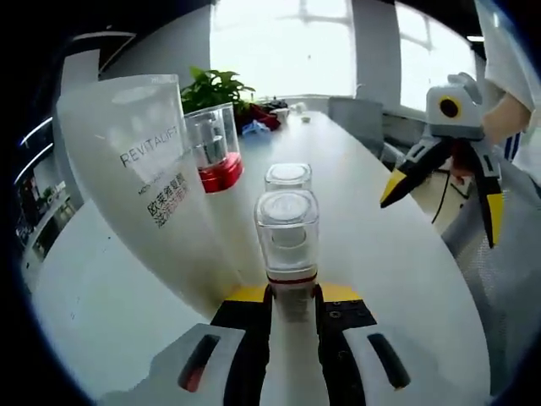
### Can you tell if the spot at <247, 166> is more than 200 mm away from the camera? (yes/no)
Yes.

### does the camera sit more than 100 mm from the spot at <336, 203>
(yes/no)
Yes.

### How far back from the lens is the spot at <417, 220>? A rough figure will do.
The spot at <417, 220> sits about 238 mm away.

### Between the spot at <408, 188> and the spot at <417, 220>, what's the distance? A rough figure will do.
They're about 106 mm apart.

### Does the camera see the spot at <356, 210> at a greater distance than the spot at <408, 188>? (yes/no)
Yes.

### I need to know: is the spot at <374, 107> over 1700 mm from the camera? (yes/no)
No.

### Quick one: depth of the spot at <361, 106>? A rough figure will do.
It's 1131 mm away.

